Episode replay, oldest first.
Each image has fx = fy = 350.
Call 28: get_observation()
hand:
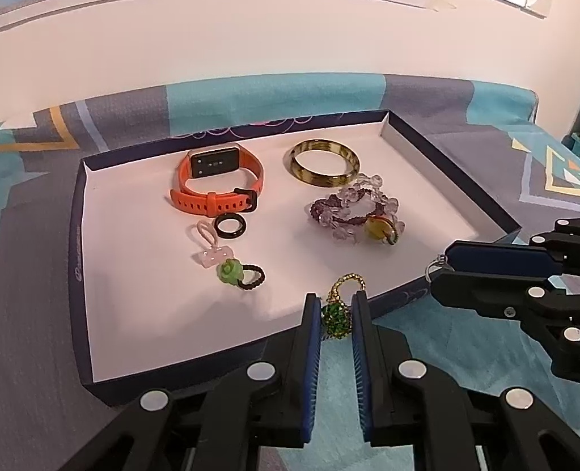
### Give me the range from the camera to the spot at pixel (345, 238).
Roughly 23.5 cm.

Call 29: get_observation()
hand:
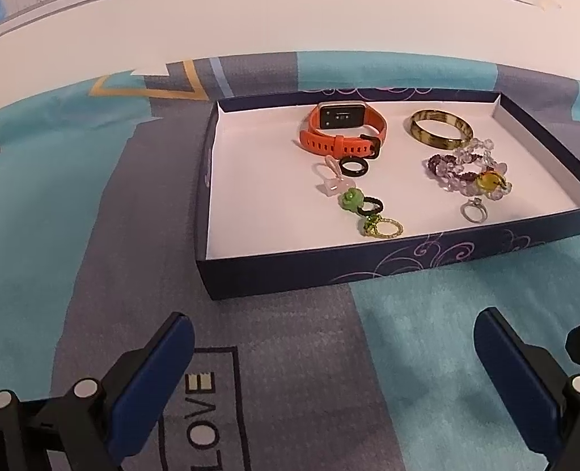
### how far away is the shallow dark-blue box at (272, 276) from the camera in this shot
Roughly 17.1 cm.

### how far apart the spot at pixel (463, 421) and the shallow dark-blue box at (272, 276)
Roughly 11.5 cm.

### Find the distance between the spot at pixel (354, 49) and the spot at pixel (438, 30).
Roughly 10.7 cm.

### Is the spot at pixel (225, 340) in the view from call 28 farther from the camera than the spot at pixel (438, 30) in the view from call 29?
No.

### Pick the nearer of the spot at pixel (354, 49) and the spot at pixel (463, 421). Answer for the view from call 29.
The spot at pixel (463, 421).

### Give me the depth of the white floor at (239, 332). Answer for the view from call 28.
Roughly 18.7 cm.

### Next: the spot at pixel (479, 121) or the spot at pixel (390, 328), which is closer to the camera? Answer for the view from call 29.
The spot at pixel (390, 328).

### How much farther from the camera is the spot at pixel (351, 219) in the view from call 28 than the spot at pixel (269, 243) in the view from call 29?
4.0 cm.

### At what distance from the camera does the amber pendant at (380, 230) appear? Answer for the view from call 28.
Roughly 23.0 cm.

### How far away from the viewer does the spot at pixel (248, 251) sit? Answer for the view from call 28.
Roughly 22.7 cm.

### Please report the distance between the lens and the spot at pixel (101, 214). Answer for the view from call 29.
Roughly 23.0 cm.

